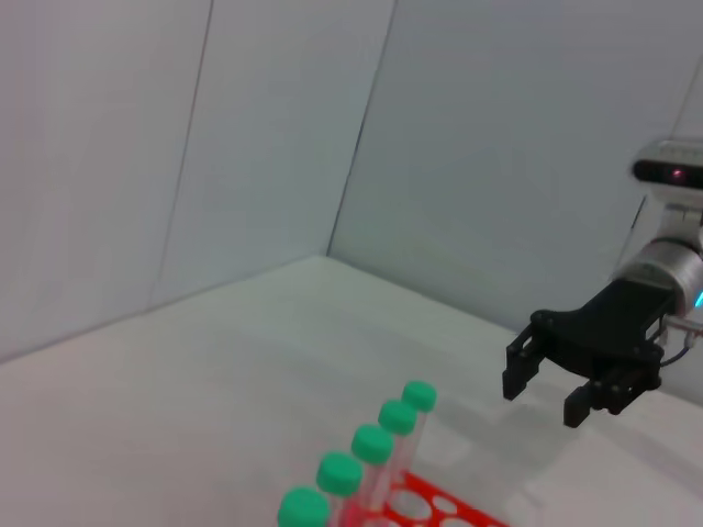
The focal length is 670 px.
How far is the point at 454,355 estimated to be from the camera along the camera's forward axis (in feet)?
2.54

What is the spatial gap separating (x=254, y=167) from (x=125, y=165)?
0.20m

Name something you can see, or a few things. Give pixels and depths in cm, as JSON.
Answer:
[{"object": "tube caps", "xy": [374, 444], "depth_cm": 33.3}]

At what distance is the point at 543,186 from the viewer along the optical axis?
34.25 inches

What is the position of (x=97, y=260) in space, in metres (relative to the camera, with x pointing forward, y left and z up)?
(0.564, 0.207, 0.005)

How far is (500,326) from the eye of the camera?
36.23 inches

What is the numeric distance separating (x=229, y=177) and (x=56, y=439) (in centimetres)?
33.0

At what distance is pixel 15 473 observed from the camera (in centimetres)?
40.5

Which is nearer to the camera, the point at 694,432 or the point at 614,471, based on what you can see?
the point at 614,471

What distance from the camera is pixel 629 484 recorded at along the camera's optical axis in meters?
0.60

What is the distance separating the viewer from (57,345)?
55.6 centimetres

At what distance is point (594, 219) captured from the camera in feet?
2.80

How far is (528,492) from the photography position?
1.792ft

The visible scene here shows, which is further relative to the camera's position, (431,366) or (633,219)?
(633,219)

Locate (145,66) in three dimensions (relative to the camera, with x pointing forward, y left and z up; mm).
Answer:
(523, 154, 156)

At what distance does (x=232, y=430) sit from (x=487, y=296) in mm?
511

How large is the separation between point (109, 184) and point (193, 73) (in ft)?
0.41
